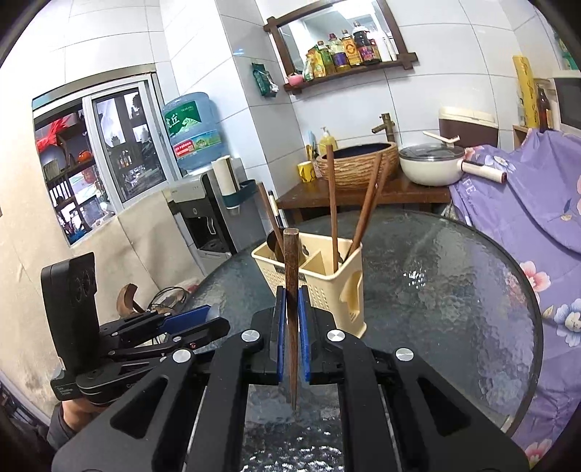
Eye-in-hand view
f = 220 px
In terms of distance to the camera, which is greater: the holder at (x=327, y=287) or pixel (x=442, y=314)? Pixel (x=442, y=314).
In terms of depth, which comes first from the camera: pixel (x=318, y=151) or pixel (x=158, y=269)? Pixel (x=158, y=269).
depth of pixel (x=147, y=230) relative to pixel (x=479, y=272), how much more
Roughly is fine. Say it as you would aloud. Seventy centimetres.
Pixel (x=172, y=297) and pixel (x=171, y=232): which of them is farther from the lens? Pixel (x=171, y=232).
